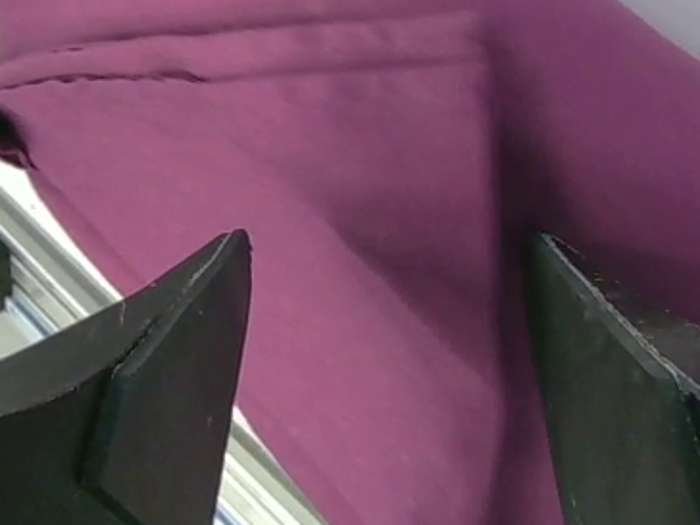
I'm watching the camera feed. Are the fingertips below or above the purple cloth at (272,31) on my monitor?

Below.

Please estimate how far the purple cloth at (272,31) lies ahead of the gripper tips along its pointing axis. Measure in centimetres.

About 5.3 centimetres.

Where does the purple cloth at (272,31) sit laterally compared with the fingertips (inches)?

Left by 1.0 inches.

